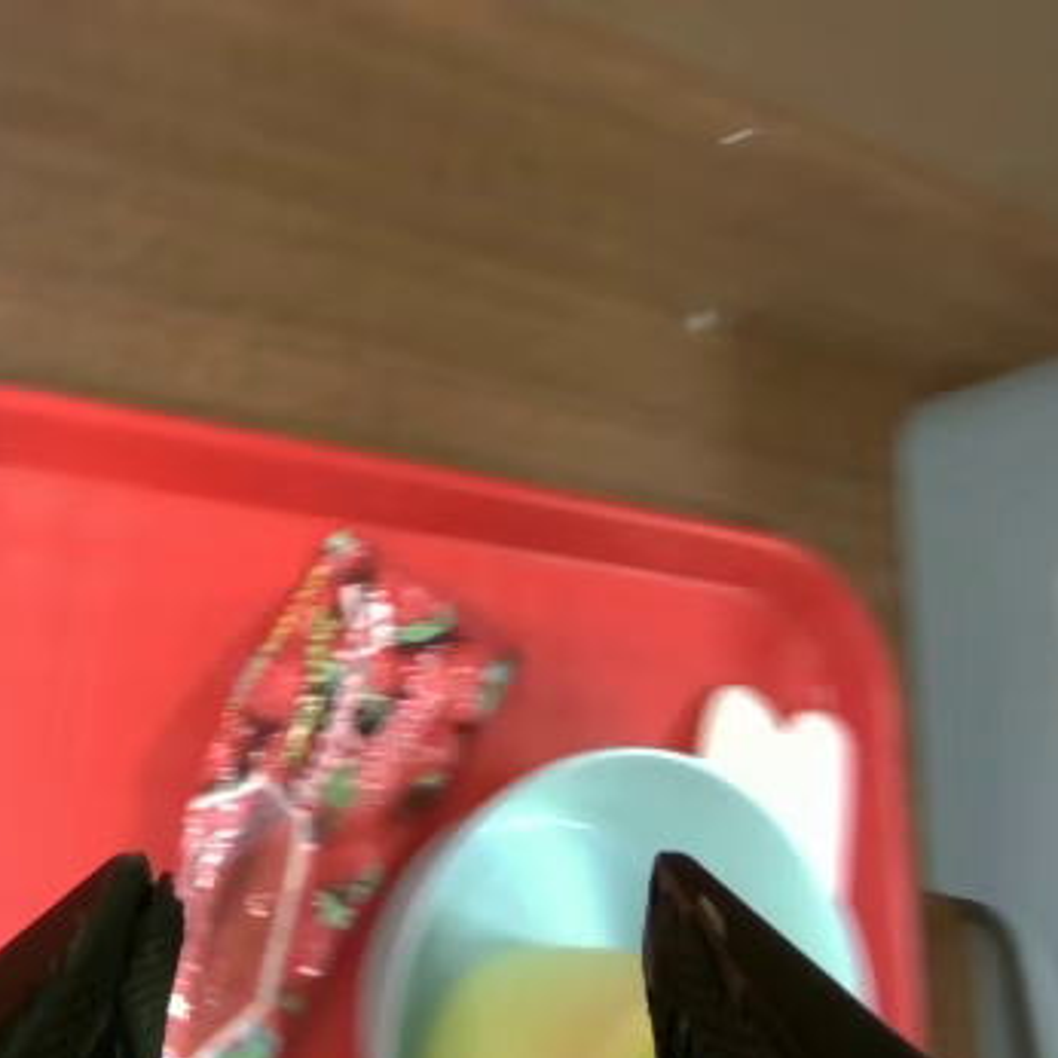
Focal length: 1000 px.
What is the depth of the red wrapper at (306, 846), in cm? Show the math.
Real size ≈ 4.7 cm
Edge pixels: (203, 782), (374, 888)
Size in the image = sqrt((374 - 203)^2 + (888 - 782)^2) = 201 px
Depth = focal length * real size / size in the image = 1000 * 4.7 / 201 = 23.4 cm
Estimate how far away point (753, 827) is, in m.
0.230
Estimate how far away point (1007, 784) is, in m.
0.290
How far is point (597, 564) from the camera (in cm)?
28.5
